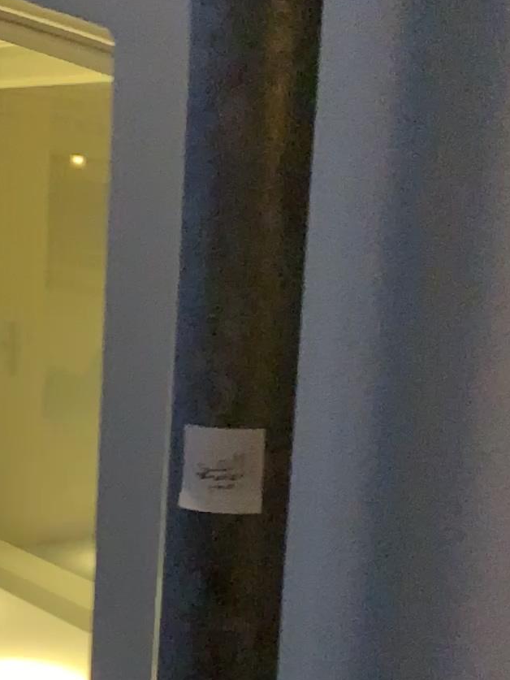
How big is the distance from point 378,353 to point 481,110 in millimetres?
166

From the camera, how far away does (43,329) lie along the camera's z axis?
2548mm

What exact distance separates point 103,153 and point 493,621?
498mm

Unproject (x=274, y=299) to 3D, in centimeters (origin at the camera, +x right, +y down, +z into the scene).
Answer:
(1, -2, 74)

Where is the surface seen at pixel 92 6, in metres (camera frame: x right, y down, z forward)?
(-0.14, -0.28, 1.10)

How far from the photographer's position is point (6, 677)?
2.06 meters

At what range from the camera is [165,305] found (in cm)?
100

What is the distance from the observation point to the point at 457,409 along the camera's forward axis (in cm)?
80

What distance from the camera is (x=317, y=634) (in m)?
0.89

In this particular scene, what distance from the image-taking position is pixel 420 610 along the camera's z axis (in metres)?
0.82

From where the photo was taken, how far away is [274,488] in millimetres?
769

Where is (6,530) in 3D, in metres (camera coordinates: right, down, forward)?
(-0.50, 0.39, 2.59)

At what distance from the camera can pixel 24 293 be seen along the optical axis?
2.63m

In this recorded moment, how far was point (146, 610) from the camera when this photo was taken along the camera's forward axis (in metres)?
1.05
